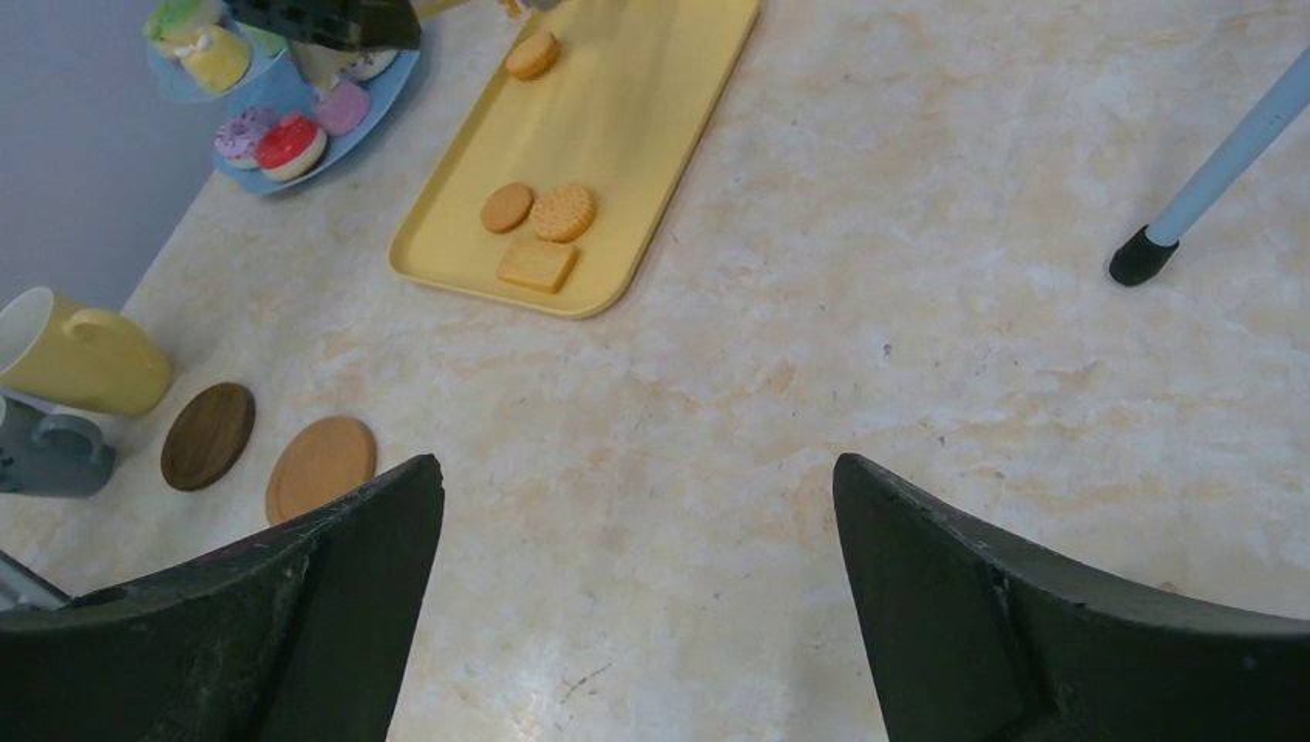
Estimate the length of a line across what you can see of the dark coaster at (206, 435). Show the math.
Actual size ≈ 9.0 cm
Edge pixels: (174, 487), (242, 385)
Size in the image = √((242 - 174)² + (487 - 385)²) = 123 px
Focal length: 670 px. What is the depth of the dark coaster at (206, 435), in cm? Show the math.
Depth = focal length · actual size / size in the image = 670 · 9.0 / 123 = 49.0 cm
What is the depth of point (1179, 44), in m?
0.364
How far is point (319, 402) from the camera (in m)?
0.497
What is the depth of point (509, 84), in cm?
57.6
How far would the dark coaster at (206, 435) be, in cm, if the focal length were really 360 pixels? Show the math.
Depth = focal length · actual size / size in the image = 360 · 9.0 / 123 = 26.3 cm
